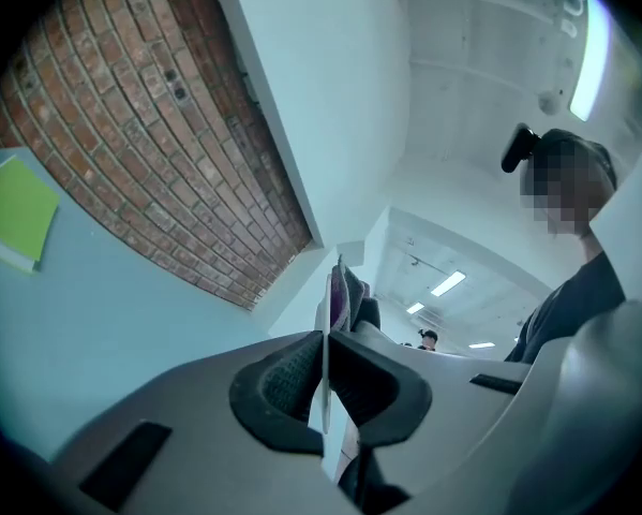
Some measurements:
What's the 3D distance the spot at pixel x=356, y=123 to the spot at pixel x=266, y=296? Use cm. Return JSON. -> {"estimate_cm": 124.7}
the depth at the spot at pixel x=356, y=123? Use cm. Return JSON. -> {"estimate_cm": 77.2}
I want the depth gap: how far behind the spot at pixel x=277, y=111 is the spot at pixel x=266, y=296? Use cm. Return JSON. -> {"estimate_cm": 63.3}
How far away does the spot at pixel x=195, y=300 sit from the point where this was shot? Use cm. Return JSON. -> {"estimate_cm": 53.2}
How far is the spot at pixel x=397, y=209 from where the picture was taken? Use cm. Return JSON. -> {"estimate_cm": 137.7}
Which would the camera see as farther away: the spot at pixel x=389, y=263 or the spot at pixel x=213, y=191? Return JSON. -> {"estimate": "spot at pixel x=389, y=263"}
